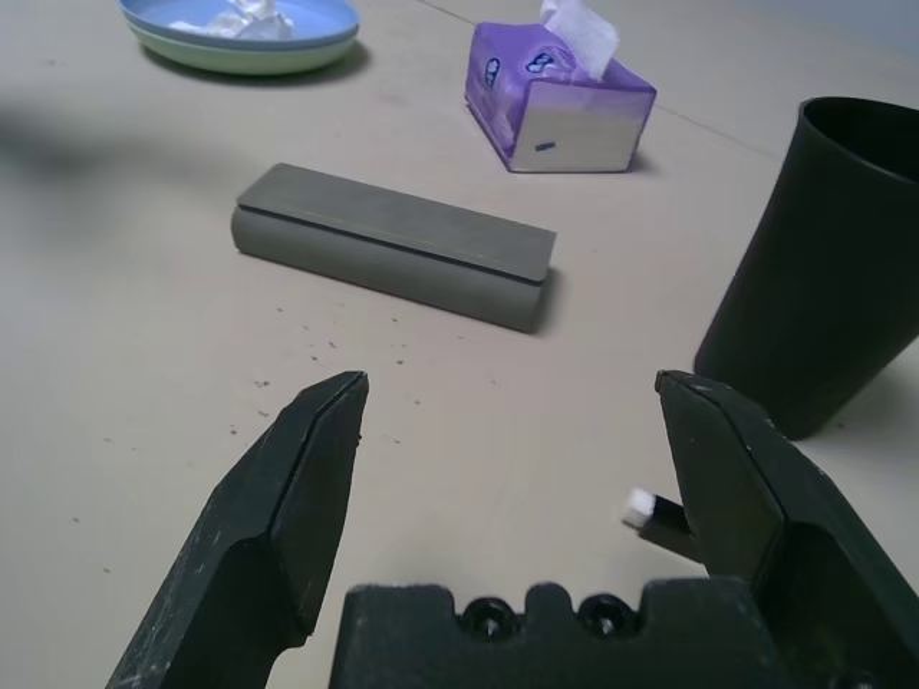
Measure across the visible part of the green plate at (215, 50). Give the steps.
True size ≈ 14.5 cm
Endpoints: (145, 46), (340, 58)
Size in pixels = √((340 - 145)² + (58 - 46)²) = 195 px
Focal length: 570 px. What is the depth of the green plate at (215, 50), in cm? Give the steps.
Depth = focal length · true size / size in pixels = 570 · 14.5 / 195 = 42.4 cm
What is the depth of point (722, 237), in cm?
35.6
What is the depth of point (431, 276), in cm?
26.2
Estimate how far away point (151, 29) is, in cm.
41.2
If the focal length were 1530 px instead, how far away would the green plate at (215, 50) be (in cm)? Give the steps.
Depth = focal length · true size / size in pixels = 1530 · 14.5 / 195 = 113.8 cm
